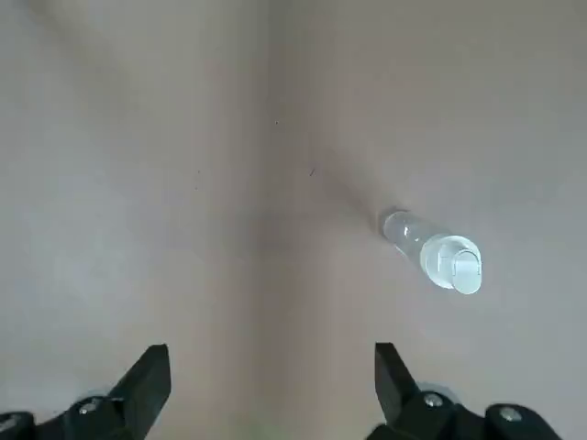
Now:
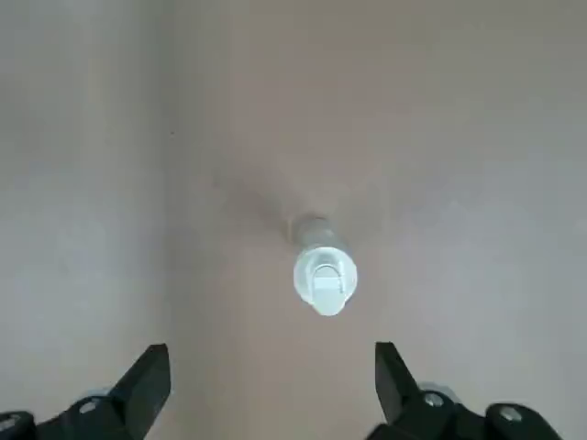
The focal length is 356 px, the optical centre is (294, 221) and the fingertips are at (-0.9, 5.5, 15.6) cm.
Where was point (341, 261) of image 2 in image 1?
[472, 248]
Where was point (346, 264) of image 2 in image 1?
[476, 251]
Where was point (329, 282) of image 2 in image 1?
[469, 265]
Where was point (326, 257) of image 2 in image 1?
[458, 244]
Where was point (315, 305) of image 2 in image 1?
[453, 286]
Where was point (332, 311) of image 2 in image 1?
[469, 290]
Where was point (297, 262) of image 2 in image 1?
[426, 248]
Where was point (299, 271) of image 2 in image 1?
[428, 257]
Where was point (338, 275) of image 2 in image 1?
[477, 259]
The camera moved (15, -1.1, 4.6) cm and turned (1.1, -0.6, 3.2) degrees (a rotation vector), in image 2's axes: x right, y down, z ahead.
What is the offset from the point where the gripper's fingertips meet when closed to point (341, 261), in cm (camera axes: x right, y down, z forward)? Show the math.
Match in image 1: (472, 248)
Lens distortion: small
With the camera's turn undone = (472, 248) rotated by (-1.1, 0.6, -3.2) degrees = (478, 245)
Disparity in x = 478 − 341 = 137 px
Pixels from centre = 478 − 294 = 184 px
Depth = (focal length × move right − pixels from centre × move ahead) ÷ disparity = (356 × 15 − 184 × 4.6) ÷ 137 = (5340 − 846.4) ÷ 137 = 4493.6 ÷ 137 = 32.8 cm
Right of the camera = (x − centre x) × depth ÷ focal length = (341 − 294) × 32.8 ÷ 356 = 4.3 cm
Down from the camera = (y − centre y) × depth ÷ focal length = (261 − 221) × 32.8 ÷ 356 = 3.7 cm
From the fingertips = (right, down, depth) − fingertips = (4.3, 3.7, 32.8) − (-0.9, 5.5, 15.6) = (5.2, -1.8, 17.2) cm
Between the fingers? no
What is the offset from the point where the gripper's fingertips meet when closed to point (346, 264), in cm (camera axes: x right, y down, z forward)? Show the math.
Match in image 1: (476, 251)
Lens distortion: small
With the camera's turn undone = (476, 251) rotated by (-1.1, 0.6, -3.2) degrees = (483, 248)
Disparity in x = 483 − 346 = 137 px
Pixels from centre = 483 − 294 = 189 px
Depth = (focal length × move right − pixels from centre × move ahead) ÷ disparity = (356 × 15 − 189 × 4.6) ÷ 137 = (5340 − 869.4) ÷ 137 = 4470.6 ÷ 137 = 32.6 cm
Right of the camera = (x − centre x) × depth ÷ focal length = (346 − 294) × 32.6 ÷ 356 = 4.8 cm
Down from the camera = (y − centre y) × depth ÷ focal length = (264 − 221) × 32.6 ÷ 356 = 3.9 cm
From the fingertips = (right, down, depth) − fingertips = (4.8, 3.9, 32.6) − (-0.9, 5.5, 15.6) = (5.7, -1.6, 17.0) cm
Between the fingers? no
